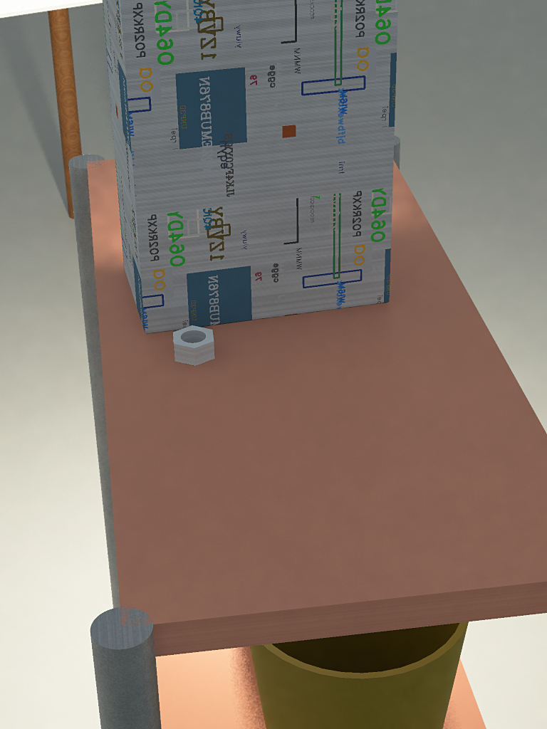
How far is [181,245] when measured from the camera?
0.56m

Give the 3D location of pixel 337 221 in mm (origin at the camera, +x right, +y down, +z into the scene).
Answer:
(27, -59, 573)

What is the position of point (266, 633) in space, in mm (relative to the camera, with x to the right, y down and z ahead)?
(-2, 84, 435)

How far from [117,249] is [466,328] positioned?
0.17 meters

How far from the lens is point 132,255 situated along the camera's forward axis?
58.7 centimetres

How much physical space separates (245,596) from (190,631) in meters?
0.02

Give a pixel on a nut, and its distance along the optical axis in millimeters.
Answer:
(194, 345), 554 millimeters

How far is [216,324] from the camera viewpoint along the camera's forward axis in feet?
1.92

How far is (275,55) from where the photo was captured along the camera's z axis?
531mm

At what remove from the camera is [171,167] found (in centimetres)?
54.4

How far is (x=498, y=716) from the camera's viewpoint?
1.18 meters

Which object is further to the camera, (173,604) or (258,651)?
(258,651)

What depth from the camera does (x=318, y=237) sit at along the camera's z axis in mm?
575

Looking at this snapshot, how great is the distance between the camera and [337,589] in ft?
1.44

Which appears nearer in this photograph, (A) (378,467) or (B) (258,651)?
(A) (378,467)

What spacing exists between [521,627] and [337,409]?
806 mm

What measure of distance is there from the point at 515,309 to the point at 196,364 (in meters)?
1.28
